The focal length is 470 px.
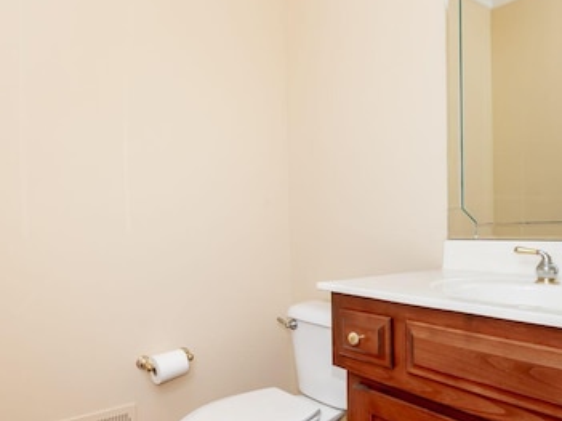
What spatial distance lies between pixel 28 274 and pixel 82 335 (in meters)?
0.28

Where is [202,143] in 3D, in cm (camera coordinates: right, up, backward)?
(-32, 27, -194)

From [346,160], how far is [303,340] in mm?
719

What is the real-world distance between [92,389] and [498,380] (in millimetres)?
1408

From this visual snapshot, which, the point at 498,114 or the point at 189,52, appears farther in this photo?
the point at 189,52

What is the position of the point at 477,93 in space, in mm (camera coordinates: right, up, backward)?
(626, 368, -1485)

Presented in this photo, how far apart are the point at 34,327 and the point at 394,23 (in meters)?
1.63

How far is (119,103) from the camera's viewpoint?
5.77 ft

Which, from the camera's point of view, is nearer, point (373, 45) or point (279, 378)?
point (373, 45)

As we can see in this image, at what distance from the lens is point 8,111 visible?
1.57 meters

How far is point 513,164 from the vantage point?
1.43 m

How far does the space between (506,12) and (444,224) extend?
0.68 m

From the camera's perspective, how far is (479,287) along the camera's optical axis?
1.16 metres

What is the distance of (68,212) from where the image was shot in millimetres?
1649

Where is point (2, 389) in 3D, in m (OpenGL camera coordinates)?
(-0.91, -0.59, -1.51)

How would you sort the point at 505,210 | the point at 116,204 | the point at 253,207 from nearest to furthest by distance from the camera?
the point at 505,210, the point at 116,204, the point at 253,207

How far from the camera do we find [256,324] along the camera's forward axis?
2062mm

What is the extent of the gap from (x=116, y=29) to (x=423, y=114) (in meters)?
1.16

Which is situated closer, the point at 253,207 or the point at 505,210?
the point at 505,210

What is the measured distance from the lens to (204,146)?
1.94 metres

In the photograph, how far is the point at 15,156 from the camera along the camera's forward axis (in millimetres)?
1572

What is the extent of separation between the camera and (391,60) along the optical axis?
1.68 metres

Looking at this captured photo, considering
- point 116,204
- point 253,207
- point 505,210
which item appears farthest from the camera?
point 253,207
